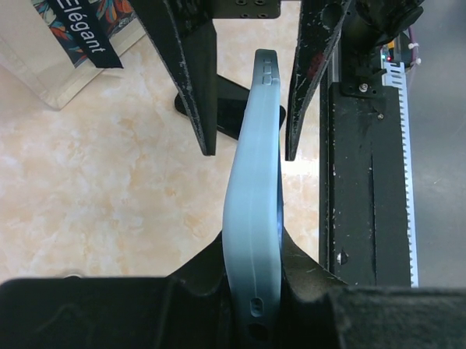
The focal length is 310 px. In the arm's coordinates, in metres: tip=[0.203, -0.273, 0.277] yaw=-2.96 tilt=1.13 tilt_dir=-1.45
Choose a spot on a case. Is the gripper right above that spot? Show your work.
Case: at (253, 195)
Spot straight below the gripper: (255, 226)
Gap right in the picture ≈ -0.010 m
Gap up in the picture ≈ -0.002 m
Picture right, in the arm's axes = (cos(yaw), sin(yaw)) = (cos(-2.96), sin(-2.96)) = (-0.984, -0.181)
Picture up, in the arm's axes = (-sin(yaw), cos(yaw)) = (0.181, -0.984)
Move = gap right * picture right + gap up * picture up = -0.010 * (-0.984, -0.181) + (-0.002) * (0.181, -0.984) = (0.009, 0.004) m
Target = tip + move = (0.203, -0.273) + (0.009, 0.004) = (0.212, -0.269) m
Distance to move = sqrt(0.009^2 + 0.004^2) = 0.010 m
Lined up (within 0.02 m)? 0.010 < 0.02, so yes
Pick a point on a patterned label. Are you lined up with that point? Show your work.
Patterned label: at (71, 47)
Spot straight below the gripper: (255, 226)
Gap right in the picture ≈ -0.198 m
Gap up in the picture ≈ 0.229 m
Picture right, in the arm's axes = (cos(yaw), sin(yaw)) = (cos(-2.96), sin(-2.96)) = (-0.984, -0.181)
Picture up, in the arm's axes = (-sin(yaw), cos(yaw)) = (0.181, -0.984)
Move = gap right * picture right + gap up * picture up = -0.198 * (-0.984, -0.181) + 0.229 * (0.181, -0.984) = (0.236, -0.189) m
Target = tip + move = (0.203, -0.273) + (0.236, -0.189) = (0.439, -0.462) m
Distance to move = sqrt(0.236^2 + (-0.189)^2) = 0.302 m
Lined up (within 0.02 m)? 0.302 >= 0.02, so no
